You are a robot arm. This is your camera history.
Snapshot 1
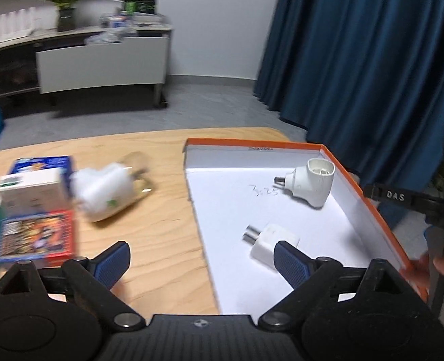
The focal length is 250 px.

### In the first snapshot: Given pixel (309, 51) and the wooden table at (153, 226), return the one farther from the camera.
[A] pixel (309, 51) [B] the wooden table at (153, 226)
[A] pixel (309, 51)

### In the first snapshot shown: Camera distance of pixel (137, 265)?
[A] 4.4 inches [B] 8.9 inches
[B] 8.9 inches

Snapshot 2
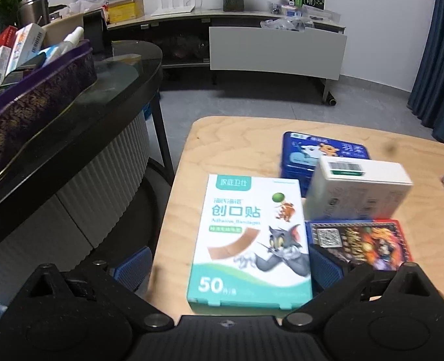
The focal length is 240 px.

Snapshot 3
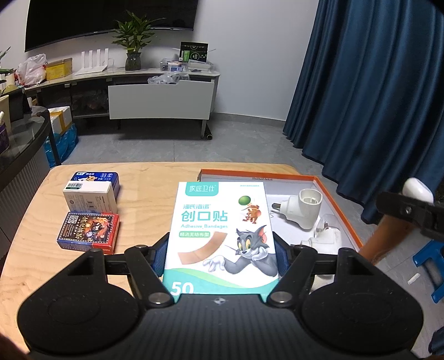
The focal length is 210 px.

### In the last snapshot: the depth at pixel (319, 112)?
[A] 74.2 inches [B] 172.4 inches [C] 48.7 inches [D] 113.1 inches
[C] 48.7 inches

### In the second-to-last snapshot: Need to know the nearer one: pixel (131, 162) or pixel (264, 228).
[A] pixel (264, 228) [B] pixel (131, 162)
[A] pixel (264, 228)

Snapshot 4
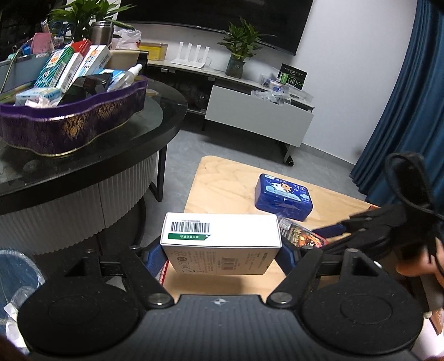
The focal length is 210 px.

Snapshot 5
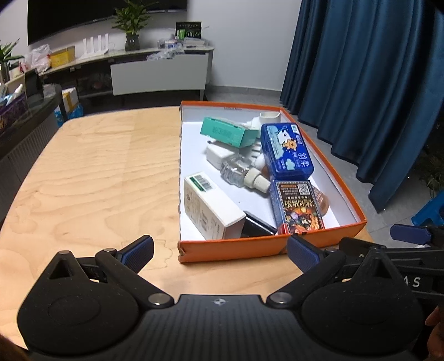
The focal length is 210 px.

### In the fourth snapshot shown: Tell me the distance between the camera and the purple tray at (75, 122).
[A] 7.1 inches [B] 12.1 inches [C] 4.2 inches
[A] 7.1 inches

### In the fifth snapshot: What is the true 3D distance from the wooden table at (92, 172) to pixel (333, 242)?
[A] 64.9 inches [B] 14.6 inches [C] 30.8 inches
[B] 14.6 inches

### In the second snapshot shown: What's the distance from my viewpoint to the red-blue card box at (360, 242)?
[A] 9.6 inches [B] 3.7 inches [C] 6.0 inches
[C] 6.0 inches

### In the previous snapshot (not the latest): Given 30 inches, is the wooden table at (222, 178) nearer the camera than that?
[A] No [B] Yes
[B] Yes

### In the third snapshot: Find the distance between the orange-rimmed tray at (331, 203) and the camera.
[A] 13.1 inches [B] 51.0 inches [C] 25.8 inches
[A] 13.1 inches

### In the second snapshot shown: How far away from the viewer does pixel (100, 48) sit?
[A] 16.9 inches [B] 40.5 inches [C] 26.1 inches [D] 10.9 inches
[A] 16.9 inches

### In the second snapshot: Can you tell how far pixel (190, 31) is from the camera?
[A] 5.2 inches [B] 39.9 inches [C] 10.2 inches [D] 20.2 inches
[B] 39.9 inches

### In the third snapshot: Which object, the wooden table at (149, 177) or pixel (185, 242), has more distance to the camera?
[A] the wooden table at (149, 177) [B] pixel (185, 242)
[A] the wooden table at (149, 177)

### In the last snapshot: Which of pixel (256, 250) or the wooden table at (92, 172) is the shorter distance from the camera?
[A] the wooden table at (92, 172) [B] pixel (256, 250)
[B] pixel (256, 250)

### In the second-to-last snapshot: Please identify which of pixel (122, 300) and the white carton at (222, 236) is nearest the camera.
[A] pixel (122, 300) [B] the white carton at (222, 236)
[A] pixel (122, 300)

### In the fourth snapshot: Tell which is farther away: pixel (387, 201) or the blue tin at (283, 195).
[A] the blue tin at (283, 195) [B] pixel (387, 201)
[B] pixel (387, 201)

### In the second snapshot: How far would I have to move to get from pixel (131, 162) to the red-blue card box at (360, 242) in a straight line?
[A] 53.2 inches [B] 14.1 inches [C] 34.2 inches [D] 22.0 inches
[B] 14.1 inches

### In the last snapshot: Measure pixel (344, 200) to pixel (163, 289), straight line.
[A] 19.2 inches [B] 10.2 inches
[B] 10.2 inches

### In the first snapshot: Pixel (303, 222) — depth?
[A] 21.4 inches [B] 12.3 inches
[B] 12.3 inches

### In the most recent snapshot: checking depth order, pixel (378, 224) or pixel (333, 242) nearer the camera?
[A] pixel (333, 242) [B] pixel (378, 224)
[A] pixel (333, 242)

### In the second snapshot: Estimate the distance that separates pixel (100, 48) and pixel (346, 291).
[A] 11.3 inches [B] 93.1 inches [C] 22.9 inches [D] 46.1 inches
[C] 22.9 inches

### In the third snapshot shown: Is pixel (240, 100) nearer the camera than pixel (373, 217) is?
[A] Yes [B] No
[B] No

